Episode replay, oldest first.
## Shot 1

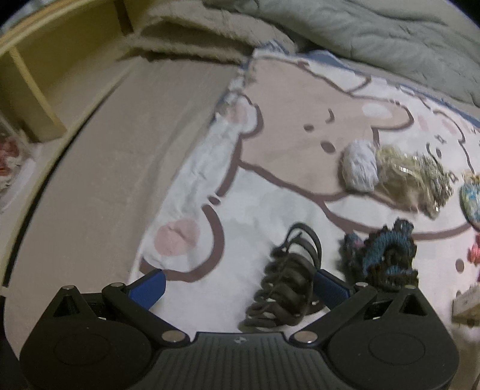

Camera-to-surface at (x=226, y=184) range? I'd say 27.1 centimetres.
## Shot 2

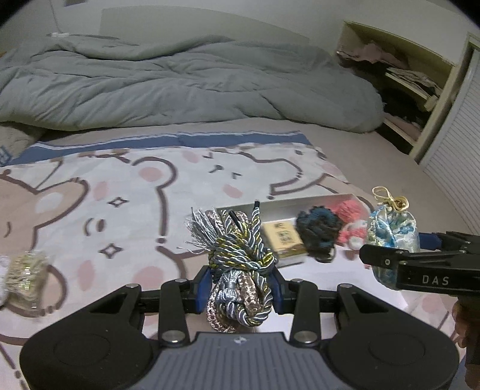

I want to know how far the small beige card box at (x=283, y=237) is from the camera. Looks like 35.4 centimetres.
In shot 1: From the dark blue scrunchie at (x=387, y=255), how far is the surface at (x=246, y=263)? ~14.2 centimetres
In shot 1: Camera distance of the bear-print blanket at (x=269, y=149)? The camera is 30.6 centimetres from the bear-print blanket at (x=269, y=149).
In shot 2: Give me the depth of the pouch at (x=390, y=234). The camera is 17.1 centimetres from the pouch at (x=390, y=234).
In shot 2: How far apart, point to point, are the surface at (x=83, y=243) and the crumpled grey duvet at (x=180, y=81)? I'd say 59.9 centimetres.
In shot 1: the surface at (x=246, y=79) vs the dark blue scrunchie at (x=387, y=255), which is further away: Farther: the surface at (x=246, y=79)
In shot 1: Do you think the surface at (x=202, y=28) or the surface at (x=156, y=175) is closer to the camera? That would be the surface at (x=156, y=175).
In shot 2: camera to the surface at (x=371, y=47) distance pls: That's 91.1 centimetres.
